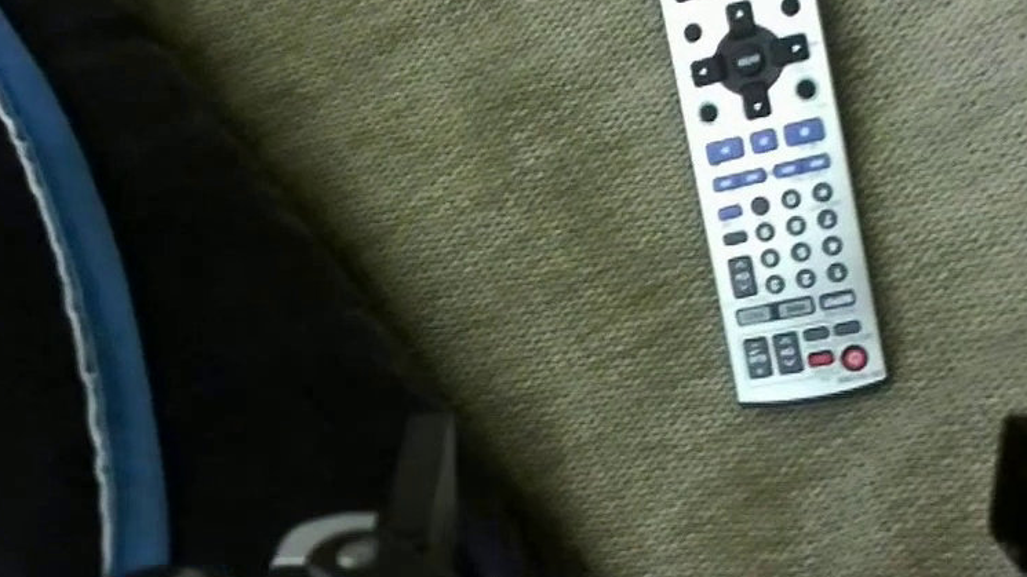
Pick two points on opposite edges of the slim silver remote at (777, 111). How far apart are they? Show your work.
True span: about 5.0 cm
Opposite edges: (685, 129), (835, 100)
Span in pixels = sqrt((835 - 685)^2 + (129 - 100)^2) = 153 px
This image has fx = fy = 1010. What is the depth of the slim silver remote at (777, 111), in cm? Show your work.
Distance = focal length * true span / span in pixels = 1010 * 5.0 / 153 = 33.0 cm
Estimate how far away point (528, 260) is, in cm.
37.8
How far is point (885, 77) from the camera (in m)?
0.343
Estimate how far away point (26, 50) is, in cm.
30.4
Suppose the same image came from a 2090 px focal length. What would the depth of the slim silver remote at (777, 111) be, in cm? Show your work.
Distance = focal length * true span / span in pixels = 2090 * 5.0 / 153 = 68.3 cm
